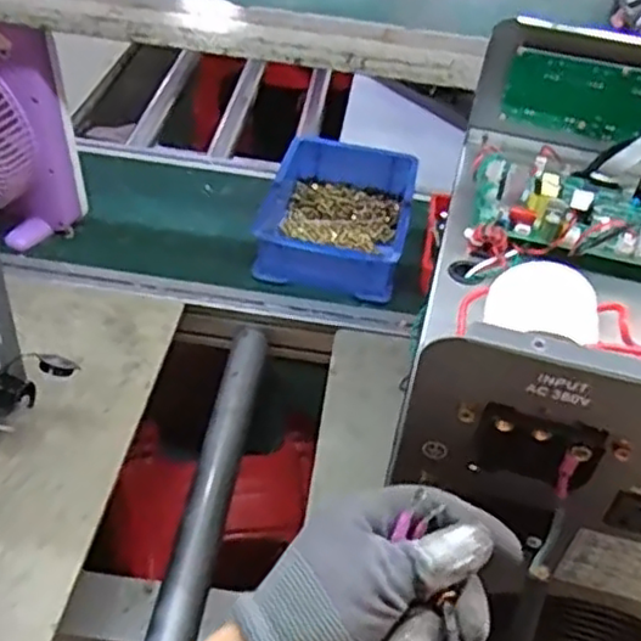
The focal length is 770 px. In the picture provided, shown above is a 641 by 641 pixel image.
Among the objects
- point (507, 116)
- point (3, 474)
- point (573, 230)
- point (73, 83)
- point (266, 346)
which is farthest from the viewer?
point (73, 83)

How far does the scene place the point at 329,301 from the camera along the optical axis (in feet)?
3.590

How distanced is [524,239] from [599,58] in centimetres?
19.3

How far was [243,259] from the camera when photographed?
1.182 meters

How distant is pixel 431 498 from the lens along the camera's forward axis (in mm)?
358

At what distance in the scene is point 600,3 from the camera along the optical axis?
36.51 inches

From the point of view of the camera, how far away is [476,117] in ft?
2.517

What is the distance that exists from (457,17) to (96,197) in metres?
0.611

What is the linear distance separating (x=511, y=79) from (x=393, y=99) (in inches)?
36.39

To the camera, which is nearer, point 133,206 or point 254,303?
point 254,303

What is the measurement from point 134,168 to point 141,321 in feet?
1.183

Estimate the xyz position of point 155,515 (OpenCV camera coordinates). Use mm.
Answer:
(-271, 319, 1273)

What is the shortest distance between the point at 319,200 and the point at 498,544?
94.1cm

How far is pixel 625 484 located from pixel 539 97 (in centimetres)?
45.2

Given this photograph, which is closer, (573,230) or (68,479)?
(573,230)

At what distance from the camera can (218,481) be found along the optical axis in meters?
0.884

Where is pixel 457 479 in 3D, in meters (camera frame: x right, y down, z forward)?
(0.074, 0.086, 0.417)

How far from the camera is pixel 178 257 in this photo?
1.179 meters

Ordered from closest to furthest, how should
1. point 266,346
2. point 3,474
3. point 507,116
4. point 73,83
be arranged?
1. point 507,116
2. point 3,474
3. point 266,346
4. point 73,83

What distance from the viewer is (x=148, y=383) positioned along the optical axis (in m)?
0.942

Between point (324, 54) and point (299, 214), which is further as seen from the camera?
point (299, 214)

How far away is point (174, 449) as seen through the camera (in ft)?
4.366

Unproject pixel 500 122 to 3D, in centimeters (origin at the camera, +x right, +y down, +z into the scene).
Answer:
(17.9, -19.7, 75.7)
